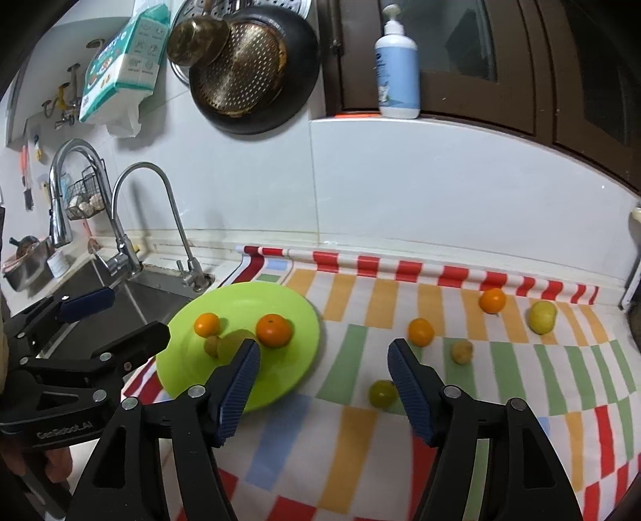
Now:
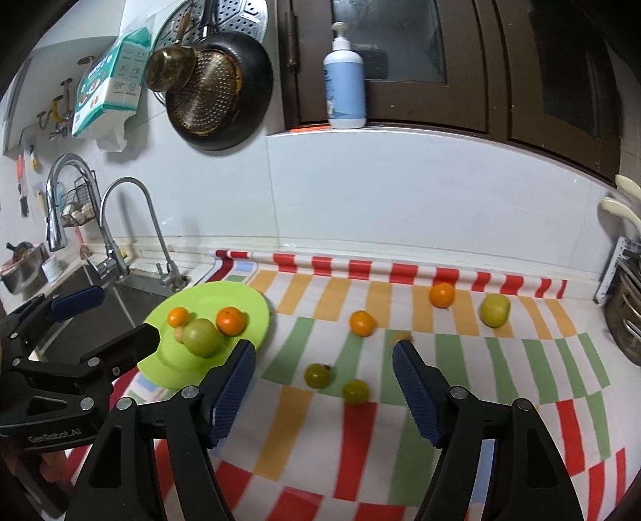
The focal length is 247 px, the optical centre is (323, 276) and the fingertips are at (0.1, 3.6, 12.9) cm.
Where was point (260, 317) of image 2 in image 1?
[306, 325]
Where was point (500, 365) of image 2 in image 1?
[549, 373]
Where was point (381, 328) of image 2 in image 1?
[438, 336]
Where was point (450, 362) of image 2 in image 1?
[506, 370]
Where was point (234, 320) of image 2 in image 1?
[278, 329]
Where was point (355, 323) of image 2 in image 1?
[415, 332]
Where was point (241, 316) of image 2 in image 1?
[286, 324]
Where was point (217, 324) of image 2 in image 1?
[257, 334]
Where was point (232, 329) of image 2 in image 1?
[275, 340]
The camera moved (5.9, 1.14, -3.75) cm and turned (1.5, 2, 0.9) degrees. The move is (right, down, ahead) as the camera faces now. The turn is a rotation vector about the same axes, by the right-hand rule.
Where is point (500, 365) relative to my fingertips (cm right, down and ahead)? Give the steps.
In image 1: (549, 373)
Lens distortion: too large to triangulate
Depth by eye ≈ 24.5 cm
Right of the camera ≈ 23.0 cm
Down from the camera ≈ 11.6 cm
Offset = (right, down, depth) − fingertips = (23.0, 11.6, 24.5) − (0.1, 3.6, 12.9) = (22.9, 8.0, 11.6) cm
Between the fingers? no
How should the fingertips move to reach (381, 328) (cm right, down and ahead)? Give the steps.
In image 1: (438, 336)
Lens distortion: too large to triangulate
Depth by eye ≈ 32.7 cm
Right of the camera ≈ 7.9 cm
Down from the camera ≈ 7.1 cm
Offset = (right, down, depth) − fingertips = (7.9, 7.1, 32.7) − (0.1, 3.6, 12.9) = (7.8, 3.5, 19.8) cm
Between the fingers? no
